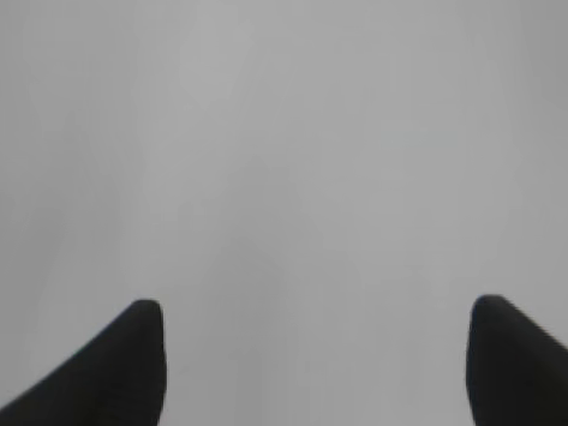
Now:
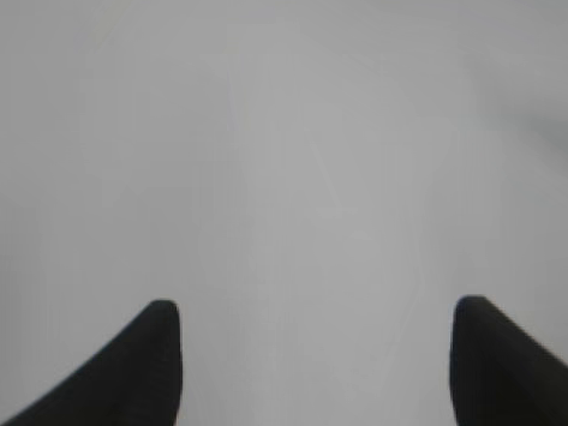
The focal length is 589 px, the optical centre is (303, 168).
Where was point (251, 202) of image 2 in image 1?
[263, 398]
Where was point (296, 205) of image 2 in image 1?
[323, 417]
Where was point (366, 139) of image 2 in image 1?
[447, 301]
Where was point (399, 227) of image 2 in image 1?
out of view
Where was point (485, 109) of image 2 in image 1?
out of view
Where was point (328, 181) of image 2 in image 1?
[377, 377]
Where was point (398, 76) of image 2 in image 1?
[519, 172]
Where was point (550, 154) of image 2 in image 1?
out of view
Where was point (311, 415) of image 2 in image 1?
out of view
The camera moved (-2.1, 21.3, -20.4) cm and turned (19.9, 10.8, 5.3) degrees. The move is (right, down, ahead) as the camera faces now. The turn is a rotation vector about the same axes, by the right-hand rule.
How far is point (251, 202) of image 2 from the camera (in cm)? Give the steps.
Same point in image 1: (263, 398)
Lens distortion: small
Corrected for the turn = (263, 398) rotated by (-19.9, -10.8, -5.3) degrees = (163, 708)
Parallax in y = 708 - 202 = 506 px
Pixels from centre = 708 - 168 = 540 px
Depth = (focal length × move down - pixels from centre × move ahead) / parallax = (589 × 21.3 - 540 × (-20.4)) / 506 = (12545.7 - (-11016)) / 506 = 23561.7 / 506 = 46.6 cm
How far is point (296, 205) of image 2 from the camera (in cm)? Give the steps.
Same point in image 1: (323, 417)
Lens distortion: small
Corrected for the turn = (323, 417) rotated by (-19.9, -10.8, -5.3) degrees = (241, 720)
Parallax in y = 720 - 205 = 515 px
Pixels from centre = 720 - 168 = 552 px
Depth = (focal length × move down - pixels from centre × move ahead) / parallax = (589 × 21.3 - 552 × (-20.4)) / 515 = (12545.7 - (-11260.8)) / 515 = 23806.5 / 515 = 46.2 cm
